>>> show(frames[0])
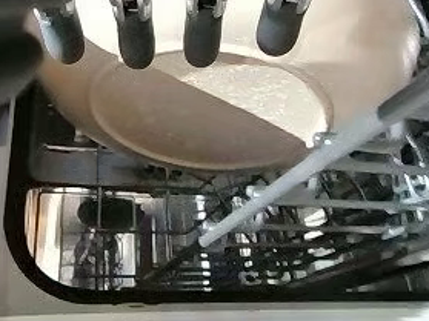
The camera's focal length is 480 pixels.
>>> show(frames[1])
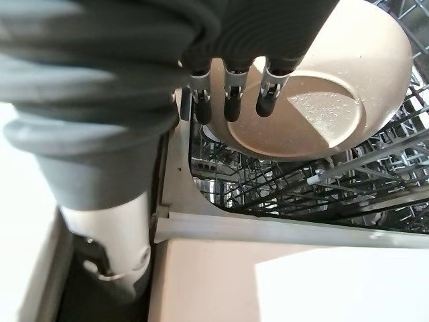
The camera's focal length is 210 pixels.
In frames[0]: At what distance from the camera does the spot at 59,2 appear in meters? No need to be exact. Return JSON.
{"value_m": 0.06}
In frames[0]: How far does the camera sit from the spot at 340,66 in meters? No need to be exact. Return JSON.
{"value_m": 0.26}
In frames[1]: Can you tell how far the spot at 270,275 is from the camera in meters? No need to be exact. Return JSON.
{"value_m": 0.10}
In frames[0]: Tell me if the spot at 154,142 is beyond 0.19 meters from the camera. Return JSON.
{"value": true}
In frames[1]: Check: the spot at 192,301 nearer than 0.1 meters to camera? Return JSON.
{"value": true}
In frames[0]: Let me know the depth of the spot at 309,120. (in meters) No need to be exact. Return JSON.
{"value_m": 0.27}
